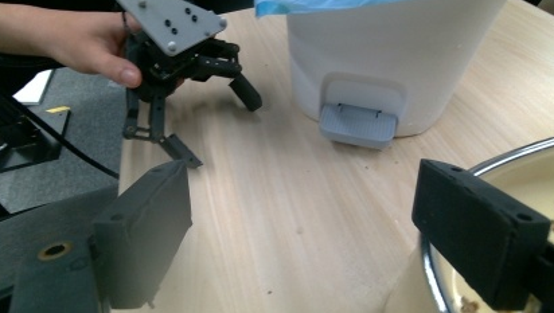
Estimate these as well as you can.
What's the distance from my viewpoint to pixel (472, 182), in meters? I'd estimate 0.070 m.
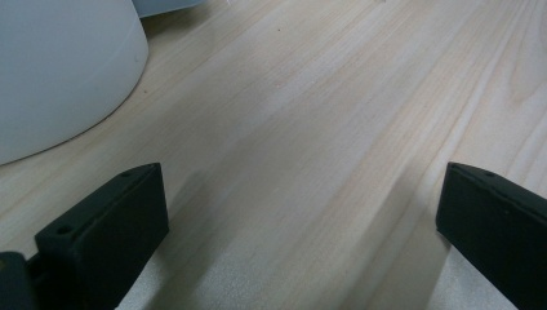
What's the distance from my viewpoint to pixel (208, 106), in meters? I'd estimate 0.120 m.
